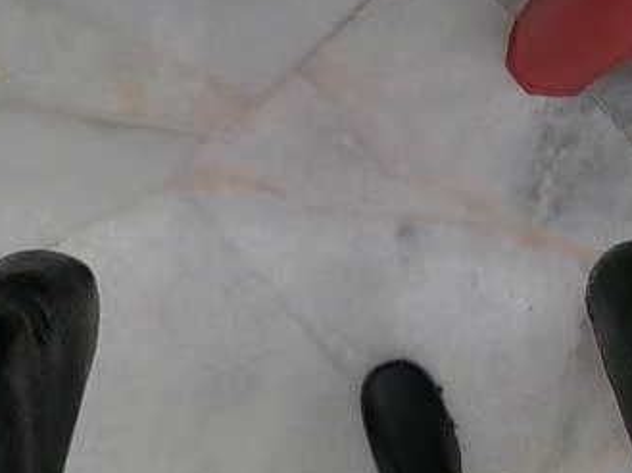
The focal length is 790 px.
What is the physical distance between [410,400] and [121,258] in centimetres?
27.4

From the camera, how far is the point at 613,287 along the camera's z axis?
0.098m

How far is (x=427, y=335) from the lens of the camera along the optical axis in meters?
0.668

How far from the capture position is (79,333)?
0.305 ft

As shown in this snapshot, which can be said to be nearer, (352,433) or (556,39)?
(556,39)

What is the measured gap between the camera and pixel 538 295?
26.27 inches

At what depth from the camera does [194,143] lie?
0.686m

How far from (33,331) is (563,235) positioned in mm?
638

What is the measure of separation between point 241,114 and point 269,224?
0.099 m

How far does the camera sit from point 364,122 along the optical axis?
0.680 m

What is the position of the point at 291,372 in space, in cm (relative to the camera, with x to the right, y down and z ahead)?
(-2.1, 11.6, 67.1)

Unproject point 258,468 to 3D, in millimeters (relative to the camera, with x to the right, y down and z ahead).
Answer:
(-49, 197, 666)

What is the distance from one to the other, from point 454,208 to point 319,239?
117mm

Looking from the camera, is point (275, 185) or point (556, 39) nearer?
point (556, 39)

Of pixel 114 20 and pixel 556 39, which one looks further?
pixel 114 20

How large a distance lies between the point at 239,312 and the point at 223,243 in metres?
0.061

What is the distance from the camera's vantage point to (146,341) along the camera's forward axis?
67.8 centimetres

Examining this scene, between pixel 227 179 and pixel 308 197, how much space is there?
72 mm

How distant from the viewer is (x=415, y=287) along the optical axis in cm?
67.1

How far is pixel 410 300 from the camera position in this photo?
0.671m

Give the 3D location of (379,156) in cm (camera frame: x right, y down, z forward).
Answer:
(5.4, -6.8, 67.8)
